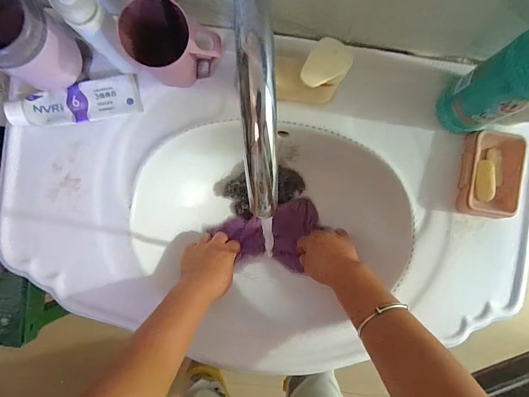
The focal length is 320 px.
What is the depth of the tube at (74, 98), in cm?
44.5
